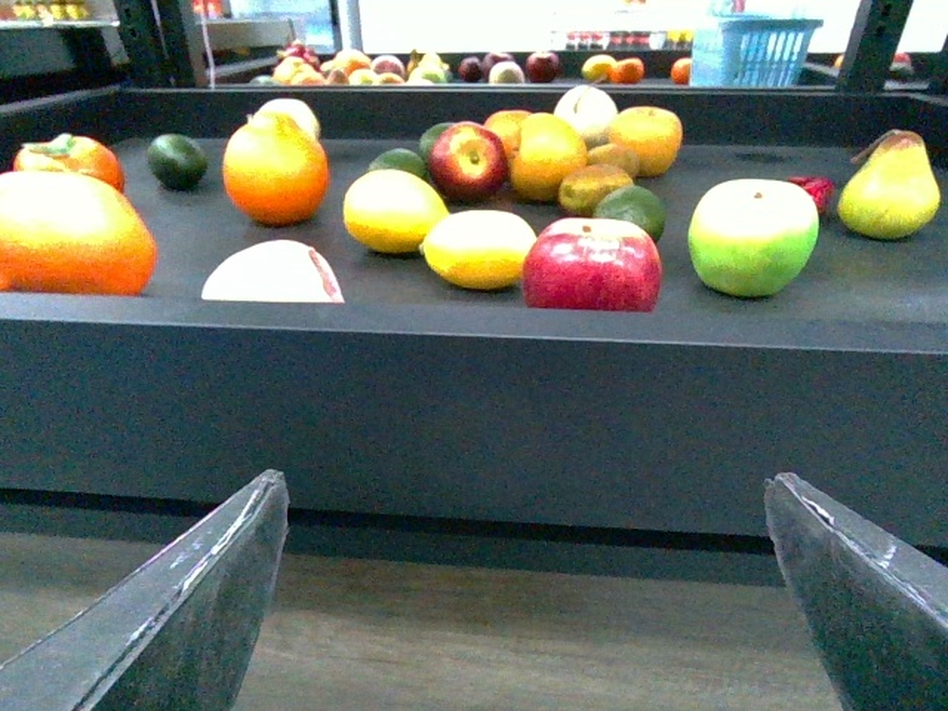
The gripper needs to line up with the green apple at (751, 234); what side-to-side move does that take? Report lengths in cm. Return JSON. Count right as positive.
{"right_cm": 16.5}
Does the ray from the fingers go within 3 cm of the red apple at (593, 265)? Return JSON.
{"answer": false}
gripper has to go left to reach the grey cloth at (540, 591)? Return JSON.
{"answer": null}
